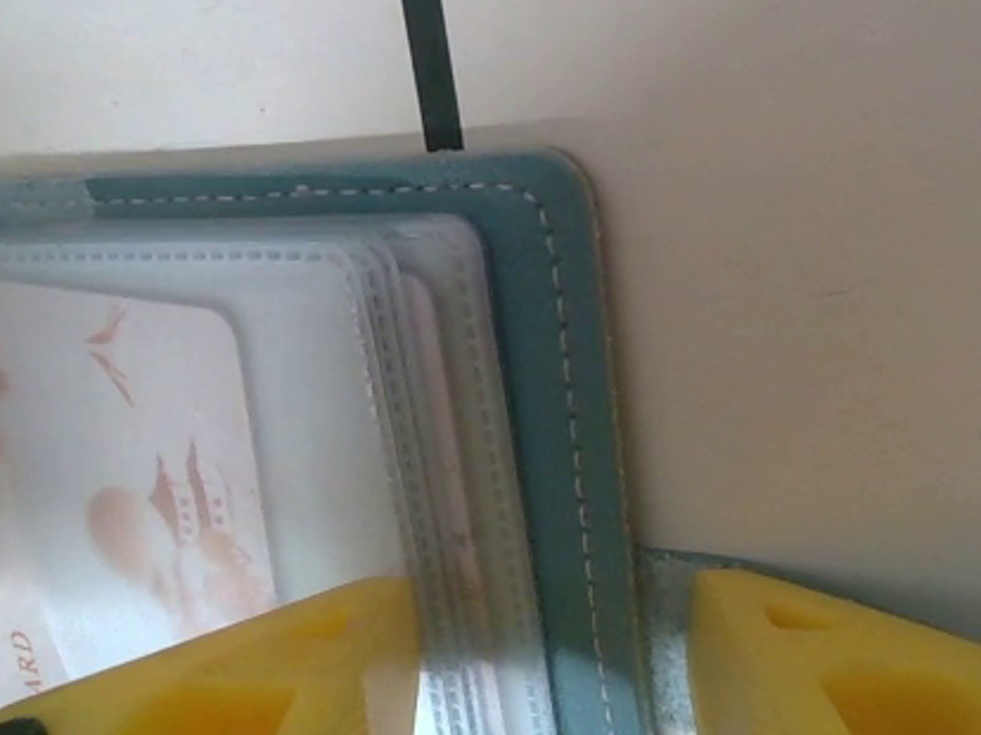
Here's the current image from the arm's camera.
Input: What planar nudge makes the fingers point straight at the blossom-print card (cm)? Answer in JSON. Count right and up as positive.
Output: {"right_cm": -5, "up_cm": 1}
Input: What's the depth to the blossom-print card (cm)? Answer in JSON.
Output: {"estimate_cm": 10}
